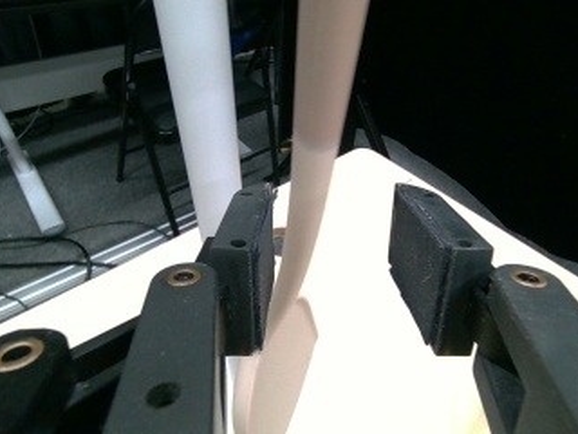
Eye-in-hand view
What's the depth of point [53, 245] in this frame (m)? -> about 1.313 m
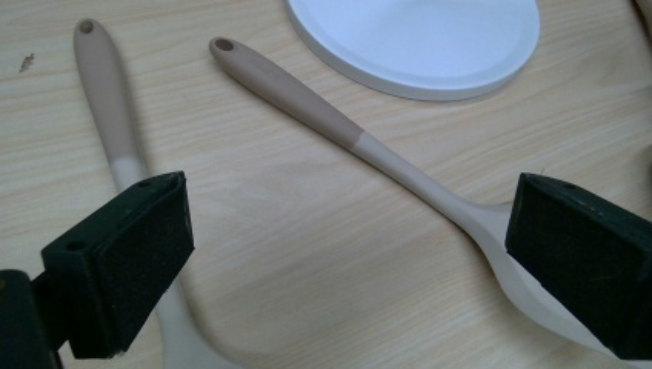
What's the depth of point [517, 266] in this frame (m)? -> about 0.170 m
